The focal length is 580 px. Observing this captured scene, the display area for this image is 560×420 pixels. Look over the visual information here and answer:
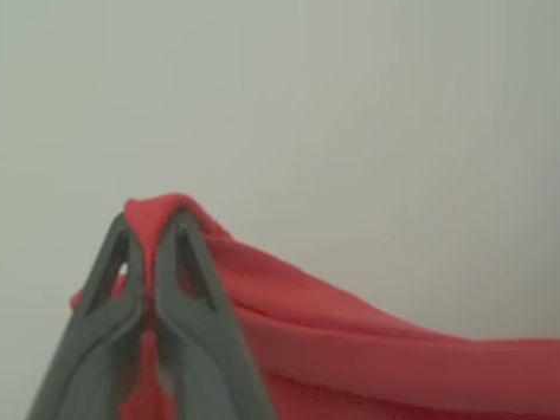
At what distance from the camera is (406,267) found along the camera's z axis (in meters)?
0.527

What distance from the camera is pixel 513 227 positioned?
60.8 centimetres

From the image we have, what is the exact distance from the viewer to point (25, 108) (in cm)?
38.4

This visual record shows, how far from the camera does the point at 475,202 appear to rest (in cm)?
59.2

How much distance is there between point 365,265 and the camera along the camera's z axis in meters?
0.509

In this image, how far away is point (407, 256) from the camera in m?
0.529
